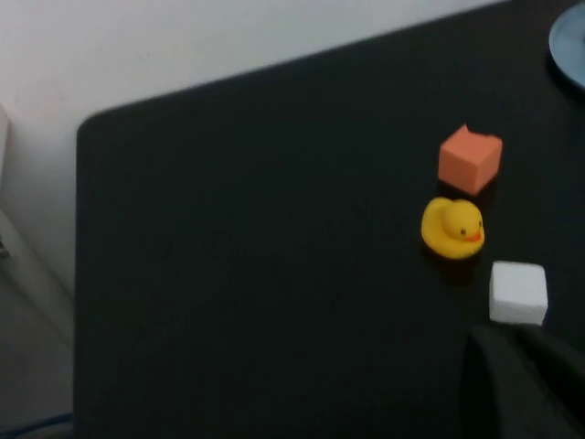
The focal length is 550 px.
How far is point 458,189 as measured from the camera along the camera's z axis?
1.630 ft

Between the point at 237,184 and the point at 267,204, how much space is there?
0.044 m

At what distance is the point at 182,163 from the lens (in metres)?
0.573

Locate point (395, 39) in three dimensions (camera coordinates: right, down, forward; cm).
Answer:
(12.1, -22.3, 67.3)

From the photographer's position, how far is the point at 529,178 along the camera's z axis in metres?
0.495

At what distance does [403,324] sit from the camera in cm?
41.7

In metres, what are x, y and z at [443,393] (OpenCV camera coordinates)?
(0.101, 0.114, 0.378)

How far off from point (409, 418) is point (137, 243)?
0.279 metres

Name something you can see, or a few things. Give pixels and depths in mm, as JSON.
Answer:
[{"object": "white cube", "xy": [518, 291], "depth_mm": 392}]

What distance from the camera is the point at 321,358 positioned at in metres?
0.407

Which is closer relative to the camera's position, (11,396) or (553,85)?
(553,85)

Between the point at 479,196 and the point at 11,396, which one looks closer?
the point at 479,196

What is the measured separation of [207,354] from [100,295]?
4.57 inches

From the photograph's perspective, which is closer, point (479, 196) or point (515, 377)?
point (515, 377)

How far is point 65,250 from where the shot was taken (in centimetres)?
78.3

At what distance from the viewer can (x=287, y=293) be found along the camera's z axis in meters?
0.449

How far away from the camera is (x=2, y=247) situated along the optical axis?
0.651 meters

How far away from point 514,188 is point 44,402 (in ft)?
2.941
